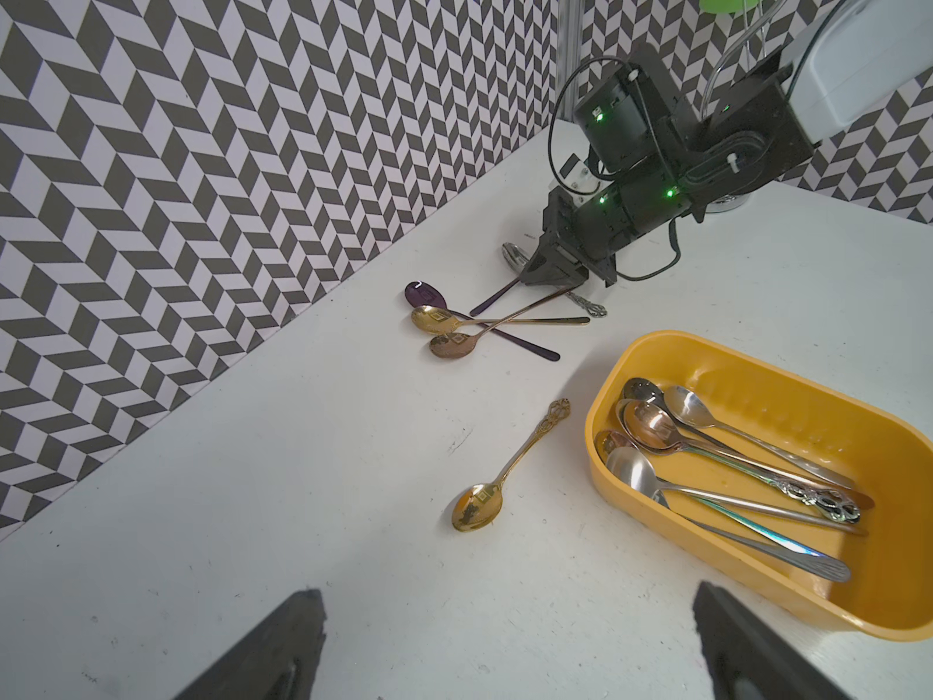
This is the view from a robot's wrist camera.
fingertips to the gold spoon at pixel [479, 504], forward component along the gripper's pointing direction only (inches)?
~7.5 in.

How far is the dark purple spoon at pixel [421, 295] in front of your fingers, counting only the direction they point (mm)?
~418 mm.

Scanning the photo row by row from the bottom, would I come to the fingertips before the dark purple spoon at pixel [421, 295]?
Yes.

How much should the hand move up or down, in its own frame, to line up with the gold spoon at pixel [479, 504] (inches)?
Down by 6.4 in.

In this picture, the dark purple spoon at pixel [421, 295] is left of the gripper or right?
Left.

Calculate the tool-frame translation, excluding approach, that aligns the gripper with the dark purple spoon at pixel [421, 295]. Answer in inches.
Left by 2.8 in, then down by 2.3 in.

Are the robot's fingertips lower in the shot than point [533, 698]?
No.

